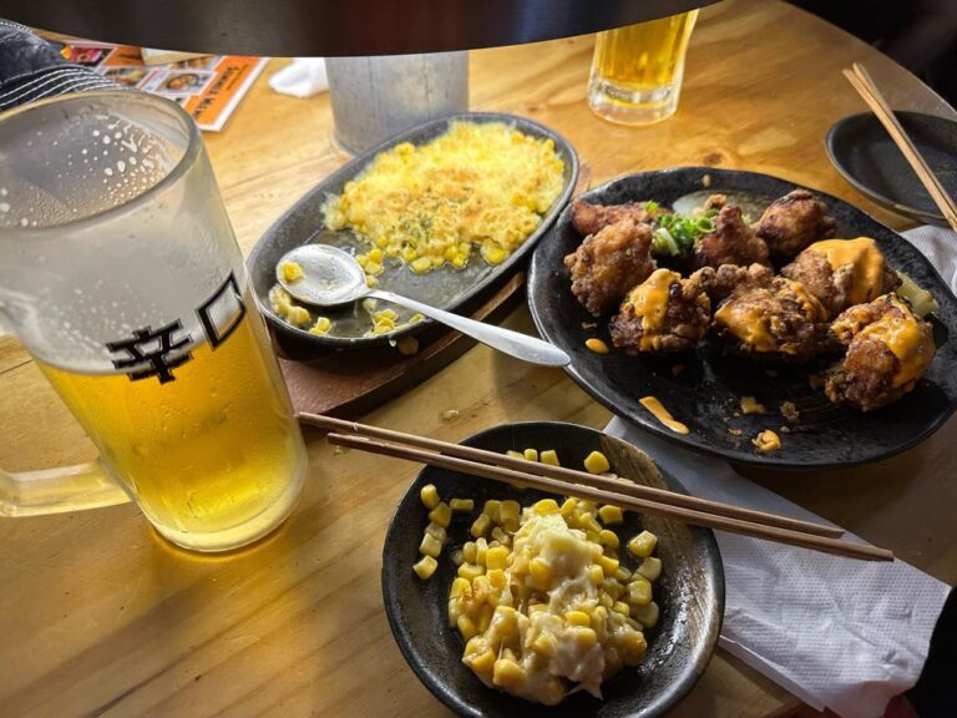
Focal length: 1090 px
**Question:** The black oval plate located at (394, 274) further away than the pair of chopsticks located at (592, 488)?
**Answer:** yes

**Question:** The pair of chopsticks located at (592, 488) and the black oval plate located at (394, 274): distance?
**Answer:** 186 mm

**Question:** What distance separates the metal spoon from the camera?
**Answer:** 520 mm

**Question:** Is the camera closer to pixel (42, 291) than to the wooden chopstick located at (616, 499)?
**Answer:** yes

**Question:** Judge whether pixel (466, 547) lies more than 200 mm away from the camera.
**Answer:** yes

